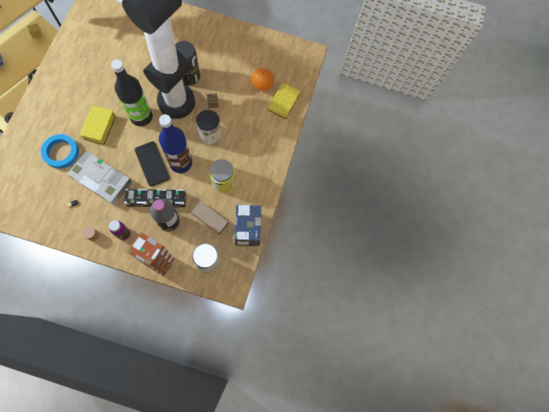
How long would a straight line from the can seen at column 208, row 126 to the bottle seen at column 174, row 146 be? Around 0.5 ft, point to point.
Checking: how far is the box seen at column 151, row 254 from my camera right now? Estimated at 3.9 ft.
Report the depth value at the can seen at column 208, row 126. The camera is 4.6 ft from the can seen at column 208, row 126.
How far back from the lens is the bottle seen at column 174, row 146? Close to 4.2 ft.
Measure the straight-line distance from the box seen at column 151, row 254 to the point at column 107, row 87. I'd say 2.3 ft.
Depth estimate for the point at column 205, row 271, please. Looks like 4.4 ft.
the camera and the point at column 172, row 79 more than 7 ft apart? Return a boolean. False
